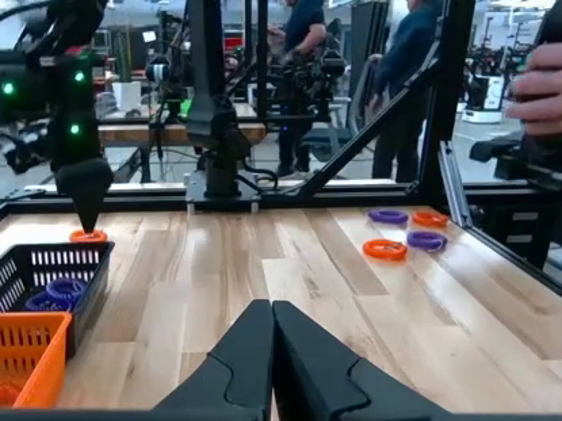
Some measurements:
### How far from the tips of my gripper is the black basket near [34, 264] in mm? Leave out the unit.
445

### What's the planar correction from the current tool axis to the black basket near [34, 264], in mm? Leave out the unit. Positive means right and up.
-238, -128

